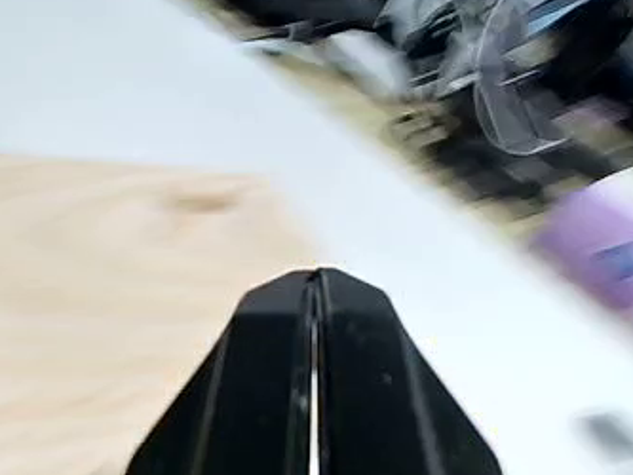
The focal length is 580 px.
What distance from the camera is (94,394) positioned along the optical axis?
15.0cm

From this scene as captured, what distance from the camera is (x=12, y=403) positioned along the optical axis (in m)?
0.138

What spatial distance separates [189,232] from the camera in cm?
21.9

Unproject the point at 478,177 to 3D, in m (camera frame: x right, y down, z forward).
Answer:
(0.140, -0.052, 0.499)

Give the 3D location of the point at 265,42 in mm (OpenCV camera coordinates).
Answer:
(-45, -170, 505)

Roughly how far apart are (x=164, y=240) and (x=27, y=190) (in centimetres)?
4.7

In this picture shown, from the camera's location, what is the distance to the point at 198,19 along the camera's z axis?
455mm

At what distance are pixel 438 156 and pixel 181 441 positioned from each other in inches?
17.95

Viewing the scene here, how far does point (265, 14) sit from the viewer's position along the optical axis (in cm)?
54.6

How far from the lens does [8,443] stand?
13.0 centimetres

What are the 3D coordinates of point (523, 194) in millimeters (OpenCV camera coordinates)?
(183, -38, 509)

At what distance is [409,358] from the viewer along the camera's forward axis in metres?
0.073

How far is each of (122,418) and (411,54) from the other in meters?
0.537

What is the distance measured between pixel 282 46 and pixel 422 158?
166mm

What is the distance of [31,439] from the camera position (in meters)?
0.134

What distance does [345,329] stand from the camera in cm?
7.7
